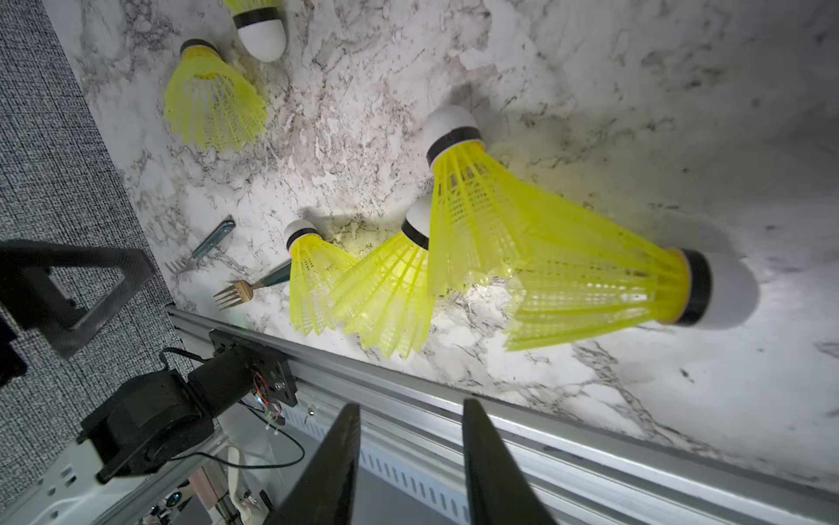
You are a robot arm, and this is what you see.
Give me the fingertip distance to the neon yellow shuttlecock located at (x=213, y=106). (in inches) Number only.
9.2

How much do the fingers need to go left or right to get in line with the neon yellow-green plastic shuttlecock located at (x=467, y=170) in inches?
0.9 to the right

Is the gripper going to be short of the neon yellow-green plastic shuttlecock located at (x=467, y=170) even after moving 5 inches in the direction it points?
No.

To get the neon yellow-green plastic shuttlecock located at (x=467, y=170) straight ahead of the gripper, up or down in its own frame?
up

